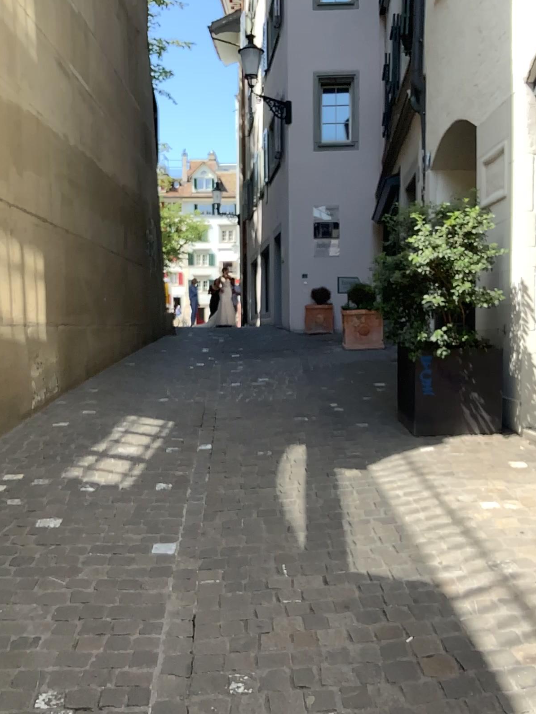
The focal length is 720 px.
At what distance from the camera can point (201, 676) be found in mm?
2284

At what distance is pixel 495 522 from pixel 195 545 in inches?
54.6

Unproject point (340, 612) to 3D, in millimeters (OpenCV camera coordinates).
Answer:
(264, 935, 2621)

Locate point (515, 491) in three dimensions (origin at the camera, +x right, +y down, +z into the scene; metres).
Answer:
(1.27, 0.69, 3.68)

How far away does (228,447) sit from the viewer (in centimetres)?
492

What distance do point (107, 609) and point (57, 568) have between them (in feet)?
1.40

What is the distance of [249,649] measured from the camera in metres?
2.42

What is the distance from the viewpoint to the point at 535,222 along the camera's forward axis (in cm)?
496

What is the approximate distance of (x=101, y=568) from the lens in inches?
119

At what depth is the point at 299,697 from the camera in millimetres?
2167

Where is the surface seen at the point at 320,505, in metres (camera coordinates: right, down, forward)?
(0.27, 0.76, 3.71)

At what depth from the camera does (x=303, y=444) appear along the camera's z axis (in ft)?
16.2

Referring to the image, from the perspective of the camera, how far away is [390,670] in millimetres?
2262

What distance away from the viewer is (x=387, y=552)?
309 cm
